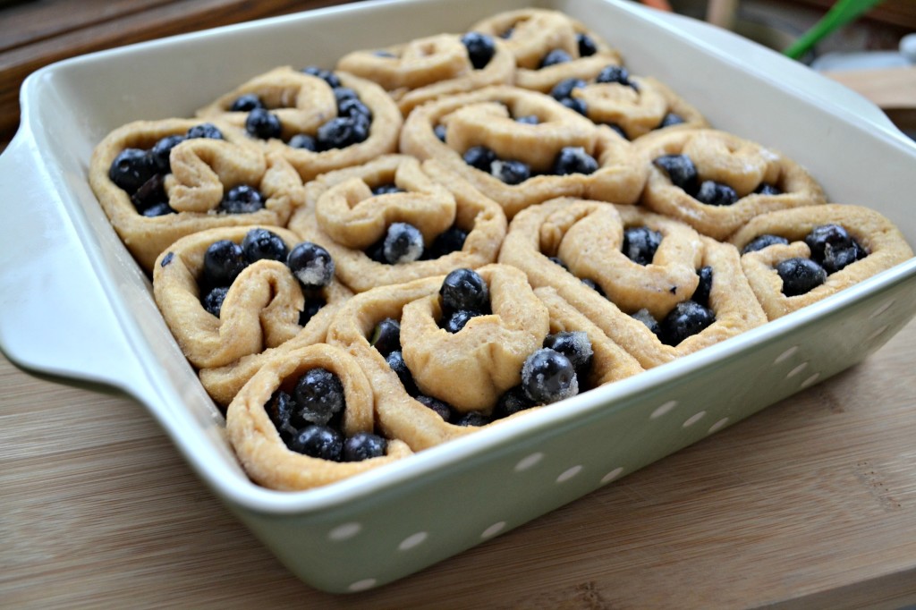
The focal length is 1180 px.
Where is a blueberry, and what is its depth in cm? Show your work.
Pixel: (317, 397)
Opposite edges: (301, 426), (330, 371)
Size in the image = √((330 − 301)² + (426 − 371)²) = 62 px
True size ≈ 1.5 cm
Depth = focal length × true size / size in the image = 1180 × 1.5 / 62 = 28.5 cm
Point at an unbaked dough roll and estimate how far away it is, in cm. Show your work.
Pixel: (613, 317)
Opposite edges: (506, 233), (761, 323)
Size in the image = √((761 − 506)² + (323 − 233)²) = 270 px
True size ≈ 7.4 cm
Depth = focal length × true size / size in the image = 1180 × 7.4 / 270 = 32.3 cm
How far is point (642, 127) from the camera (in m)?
0.40
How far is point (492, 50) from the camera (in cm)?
42.3
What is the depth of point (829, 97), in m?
0.37
